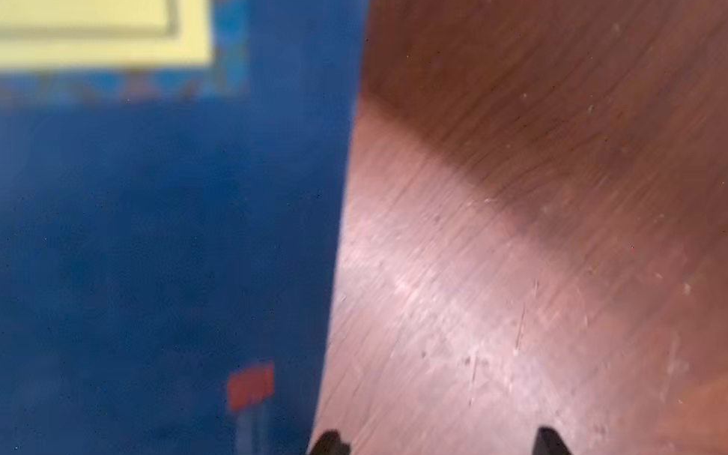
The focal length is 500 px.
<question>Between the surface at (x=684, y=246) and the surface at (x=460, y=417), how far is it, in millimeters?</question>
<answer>Around 90 mm.</answer>
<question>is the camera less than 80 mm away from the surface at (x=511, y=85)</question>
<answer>Nope.</answer>
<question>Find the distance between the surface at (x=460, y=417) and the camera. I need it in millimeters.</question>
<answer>About 176 mm.</answer>
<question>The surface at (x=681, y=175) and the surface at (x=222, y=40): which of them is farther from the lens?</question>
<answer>Farther: the surface at (x=681, y=175)</answer>
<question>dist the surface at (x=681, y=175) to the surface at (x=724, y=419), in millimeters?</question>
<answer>73 mm or so.</answer>
